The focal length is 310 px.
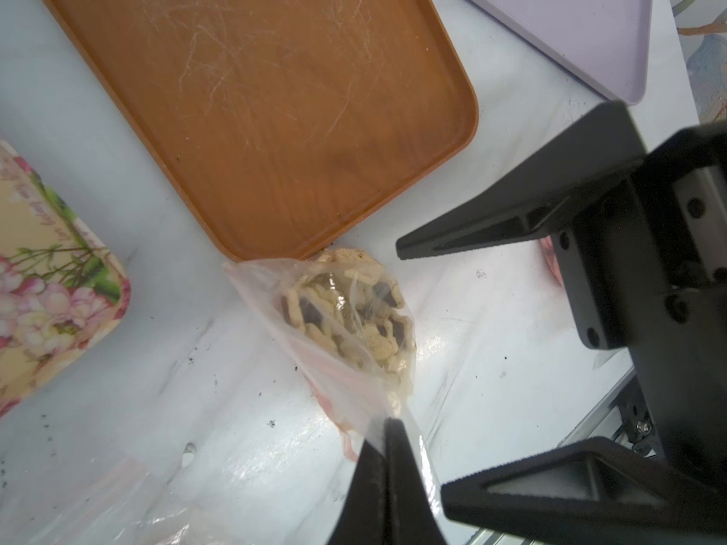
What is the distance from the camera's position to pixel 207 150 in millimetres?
183

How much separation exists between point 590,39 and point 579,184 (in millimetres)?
356

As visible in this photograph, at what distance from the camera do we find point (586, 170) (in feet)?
0.26

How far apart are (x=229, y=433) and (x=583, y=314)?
0.19 meters

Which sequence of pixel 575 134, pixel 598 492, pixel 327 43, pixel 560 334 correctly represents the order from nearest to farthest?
pixel 575 134, pixel 598 492, pixel 327 43, pixel 560 334

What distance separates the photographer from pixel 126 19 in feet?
0.56

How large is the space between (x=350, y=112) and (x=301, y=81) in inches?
1.38

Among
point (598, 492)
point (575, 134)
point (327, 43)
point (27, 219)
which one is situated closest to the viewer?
point (575, 134)

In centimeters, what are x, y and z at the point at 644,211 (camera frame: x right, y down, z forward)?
(8.7, -1.8, 8.7)

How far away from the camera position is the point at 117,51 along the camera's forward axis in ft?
0.56

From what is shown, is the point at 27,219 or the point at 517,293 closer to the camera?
the point at 27,219

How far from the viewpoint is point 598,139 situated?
0.08 metres

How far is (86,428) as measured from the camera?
0.17 meters

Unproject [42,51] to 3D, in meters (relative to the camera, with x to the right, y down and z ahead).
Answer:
(-0.158, -0.103, 0.163)

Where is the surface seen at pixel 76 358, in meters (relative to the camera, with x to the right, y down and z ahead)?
(-0.141, 0.040, 0.165)

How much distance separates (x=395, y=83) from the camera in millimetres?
224

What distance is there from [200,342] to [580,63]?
0.41 metres

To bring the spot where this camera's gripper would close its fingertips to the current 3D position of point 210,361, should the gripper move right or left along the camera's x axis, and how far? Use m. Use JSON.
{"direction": "left", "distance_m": 0.094}

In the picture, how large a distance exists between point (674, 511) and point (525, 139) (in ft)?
0.89

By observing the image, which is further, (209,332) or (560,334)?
(560,334)

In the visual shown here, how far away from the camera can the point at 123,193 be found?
17.2 centimetres

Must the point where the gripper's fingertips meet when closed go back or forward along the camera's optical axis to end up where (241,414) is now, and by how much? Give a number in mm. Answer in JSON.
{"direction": "forward", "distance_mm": 93}

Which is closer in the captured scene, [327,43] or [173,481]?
[173,481]

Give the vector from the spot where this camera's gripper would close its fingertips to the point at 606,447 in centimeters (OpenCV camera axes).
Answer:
(8.4, 1.4, 1.4)

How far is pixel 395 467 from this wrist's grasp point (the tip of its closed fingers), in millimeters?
23

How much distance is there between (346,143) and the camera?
0.21 metres

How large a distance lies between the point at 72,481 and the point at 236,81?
215 mm
